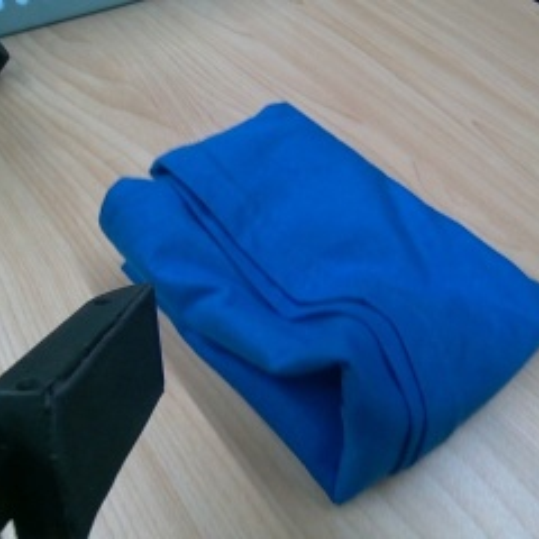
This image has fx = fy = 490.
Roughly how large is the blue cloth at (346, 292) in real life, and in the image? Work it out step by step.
Actual size ≈ 15.2 cm
Edges: (206, 140), (463, 419)
Size in the image = √((463 − 206)² + (419 − 140)²) = 379 px
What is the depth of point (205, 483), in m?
0.17
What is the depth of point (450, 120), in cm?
31.0
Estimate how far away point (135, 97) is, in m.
0.29
